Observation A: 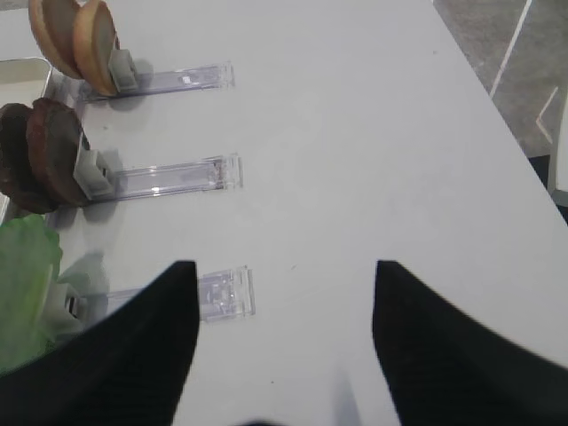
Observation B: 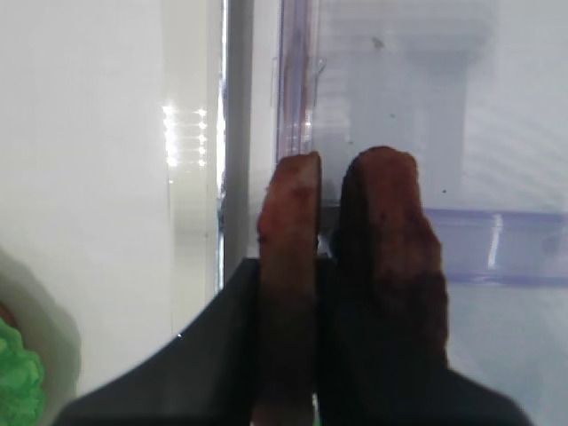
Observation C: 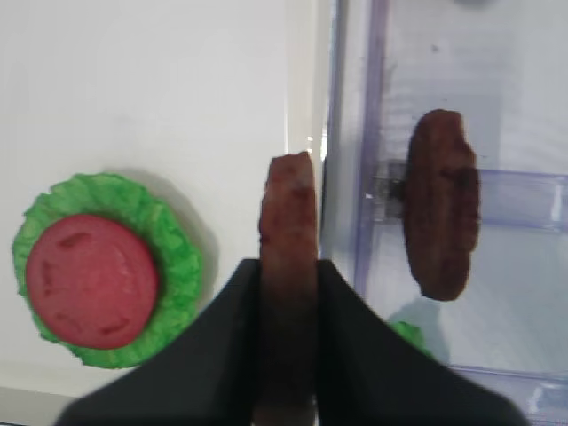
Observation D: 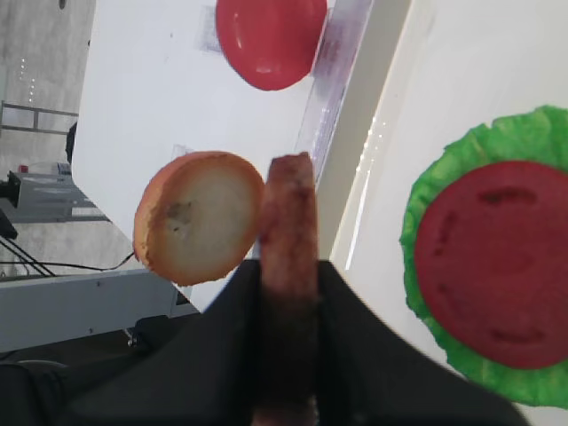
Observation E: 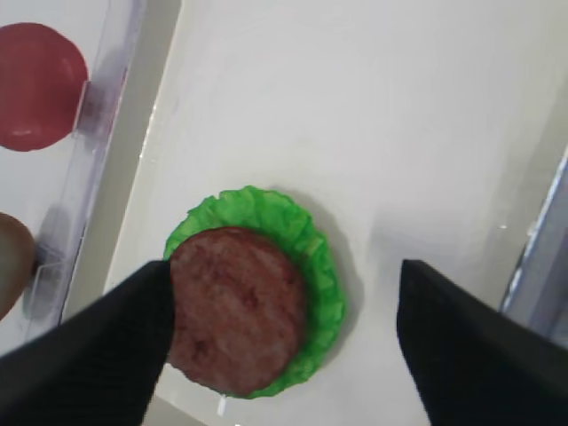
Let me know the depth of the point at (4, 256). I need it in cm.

30.2 centimetres

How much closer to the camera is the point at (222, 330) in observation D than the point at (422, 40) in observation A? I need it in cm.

44.6 centimetres

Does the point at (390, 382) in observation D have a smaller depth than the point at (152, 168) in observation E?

yes

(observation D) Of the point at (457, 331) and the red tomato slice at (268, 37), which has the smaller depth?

the point at (457, 331)

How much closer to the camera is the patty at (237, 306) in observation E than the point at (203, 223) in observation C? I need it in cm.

6.3 centimetres

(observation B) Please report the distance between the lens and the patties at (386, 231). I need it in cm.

10.4 centimetres

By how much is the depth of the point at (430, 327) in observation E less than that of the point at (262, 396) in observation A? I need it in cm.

19.9 centimetres

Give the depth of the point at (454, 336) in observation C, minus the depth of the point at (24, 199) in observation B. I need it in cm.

9.5 centimetres

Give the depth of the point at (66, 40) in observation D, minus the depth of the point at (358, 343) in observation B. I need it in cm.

263.0 centimetres

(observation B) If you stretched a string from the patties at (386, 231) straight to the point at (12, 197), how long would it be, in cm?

16.0 centimetres

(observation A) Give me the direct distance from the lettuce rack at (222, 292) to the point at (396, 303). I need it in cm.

26.0 centimetres

